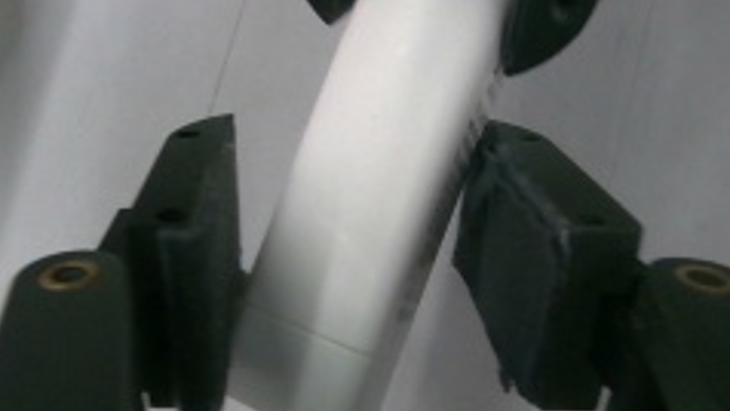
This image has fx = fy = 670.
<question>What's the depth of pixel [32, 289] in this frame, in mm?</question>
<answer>66 millimetres</answer>
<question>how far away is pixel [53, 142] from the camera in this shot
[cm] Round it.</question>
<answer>17 centimetres</answer>
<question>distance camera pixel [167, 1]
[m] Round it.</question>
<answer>0.17 metres</answer>
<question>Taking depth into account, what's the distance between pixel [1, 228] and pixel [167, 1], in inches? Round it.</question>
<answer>3 inches</answer>
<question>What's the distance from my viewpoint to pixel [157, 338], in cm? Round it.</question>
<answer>7 centimetres</answer>
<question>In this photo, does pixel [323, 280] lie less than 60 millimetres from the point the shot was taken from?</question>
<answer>no</answer>
